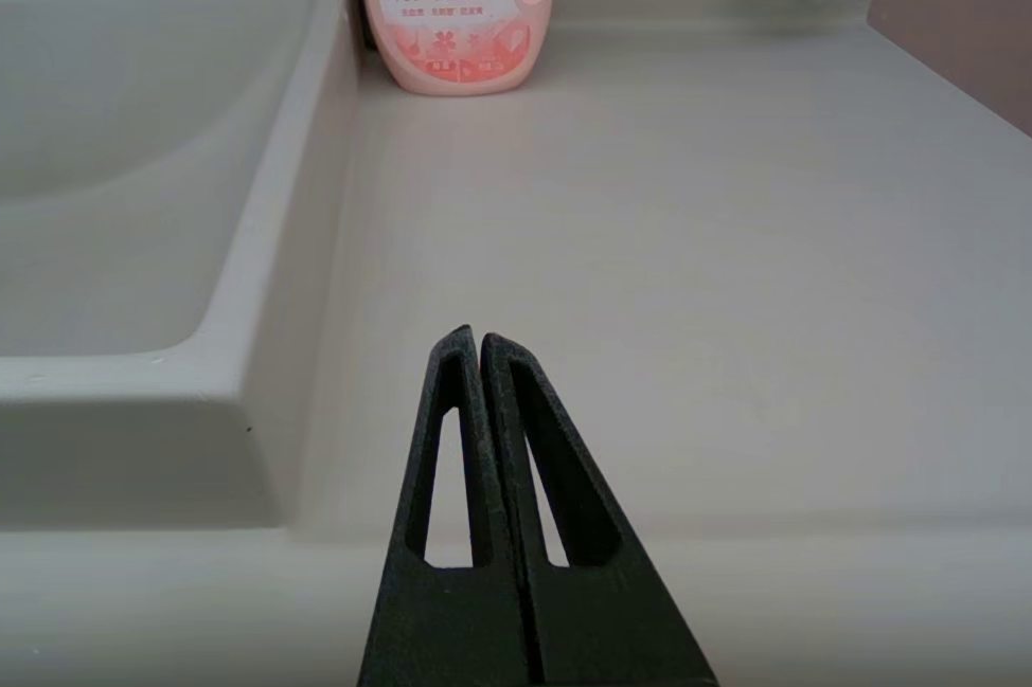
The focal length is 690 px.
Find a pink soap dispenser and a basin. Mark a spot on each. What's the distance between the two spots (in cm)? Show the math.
Pink soap dispenser: pixel (457, 43), depth ≈ 38.5 cm
Basin: pixel (79, 149), depth ≈ 42.0 cm
Gap in the image plane ≈ 23.7 cm
Depth gap = 42.0 - 38.5 = 3.5 cm
Distance = √(gap in the image plane² + depth gap²) = √(23.7² + 3.5²) = 24.0 cm
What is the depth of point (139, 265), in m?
0.36
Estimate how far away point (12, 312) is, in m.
0.35
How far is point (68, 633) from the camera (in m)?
0.18
